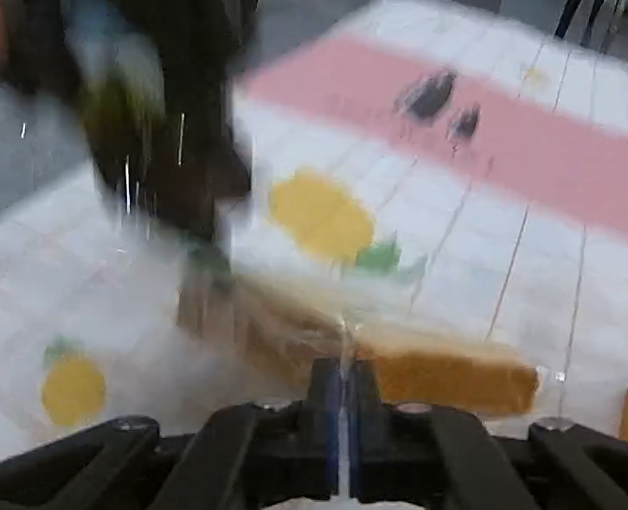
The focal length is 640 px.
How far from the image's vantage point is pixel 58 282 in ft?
1.027

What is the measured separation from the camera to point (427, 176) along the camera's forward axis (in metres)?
0.489

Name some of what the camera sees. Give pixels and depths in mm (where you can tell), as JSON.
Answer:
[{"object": "wrapped bread slice", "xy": [426, 369]}, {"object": "lemon-print tablecloth", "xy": [443, 192], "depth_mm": 471}]

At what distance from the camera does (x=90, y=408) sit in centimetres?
25.4

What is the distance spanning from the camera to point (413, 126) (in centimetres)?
56.4

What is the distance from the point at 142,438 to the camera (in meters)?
0.086

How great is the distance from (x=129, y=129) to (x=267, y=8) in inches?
89.78

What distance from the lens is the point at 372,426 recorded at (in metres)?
0.097

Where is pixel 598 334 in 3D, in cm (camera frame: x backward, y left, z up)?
(-36.3, -17.0, -5.0)

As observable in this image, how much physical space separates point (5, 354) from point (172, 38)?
16.7 cm

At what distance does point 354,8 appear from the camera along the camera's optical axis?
2614 mm

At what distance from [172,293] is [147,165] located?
0.351 feet

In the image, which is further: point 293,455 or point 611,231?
point 611,231

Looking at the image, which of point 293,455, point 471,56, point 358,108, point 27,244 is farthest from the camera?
point 471,56

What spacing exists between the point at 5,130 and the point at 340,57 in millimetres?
858

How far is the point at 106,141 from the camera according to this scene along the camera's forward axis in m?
0.231

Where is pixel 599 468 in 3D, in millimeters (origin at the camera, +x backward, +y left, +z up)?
(-74, -36, -28)

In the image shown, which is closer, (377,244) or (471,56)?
(377,244)
